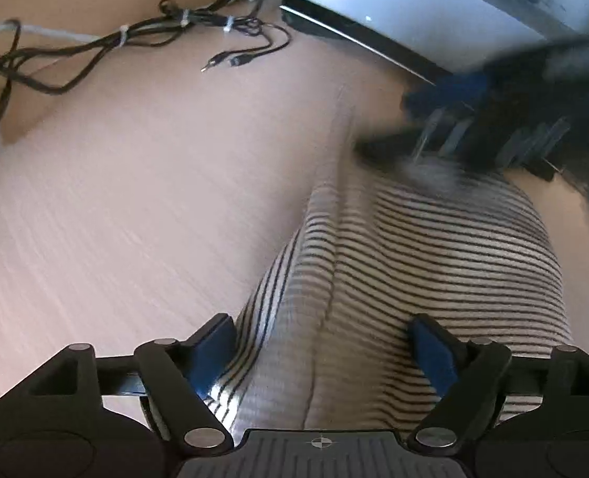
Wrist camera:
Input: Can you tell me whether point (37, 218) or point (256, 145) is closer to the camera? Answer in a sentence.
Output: For point (37, 218) versus point (256, 145), closer to the camera is point (37, 218).
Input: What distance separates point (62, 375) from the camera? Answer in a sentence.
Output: In this image, the depth of point (62, 375) is roughly 8.0 cm.
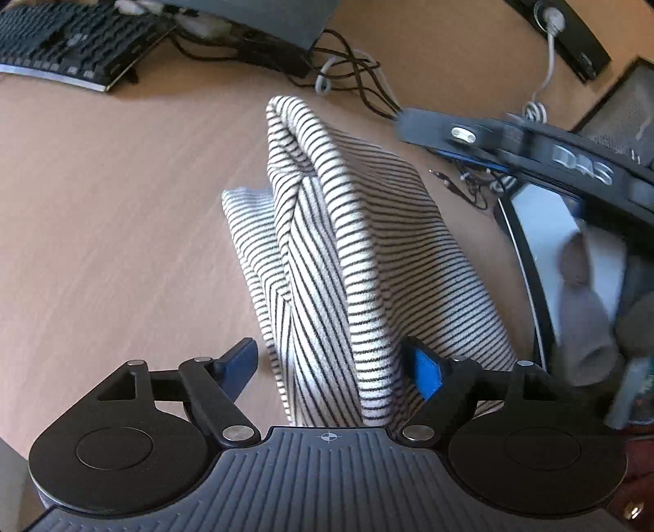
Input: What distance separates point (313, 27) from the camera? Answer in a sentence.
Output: In this image, the depth of point (313, 27) is roughly 21.4 cm.
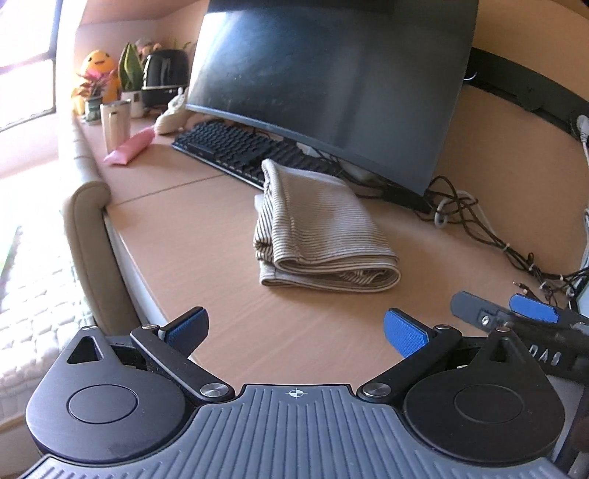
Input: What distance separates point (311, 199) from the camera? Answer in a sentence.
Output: In this image, the depth of point (311, 199) is roughly 35.8 cm.
